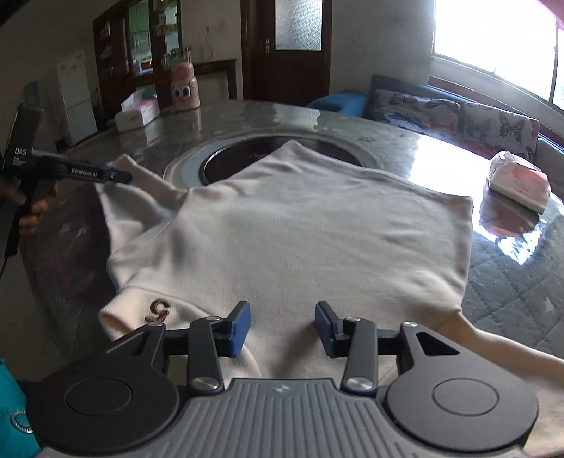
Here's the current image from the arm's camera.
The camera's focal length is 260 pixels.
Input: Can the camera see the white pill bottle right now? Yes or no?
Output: no
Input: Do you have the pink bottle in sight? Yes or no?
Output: yes
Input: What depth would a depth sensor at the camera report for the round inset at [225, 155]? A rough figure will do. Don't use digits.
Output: thirty-nine centimetres
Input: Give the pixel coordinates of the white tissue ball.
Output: not in frame
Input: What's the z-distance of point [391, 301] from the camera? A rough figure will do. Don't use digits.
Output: seventeen centimetres
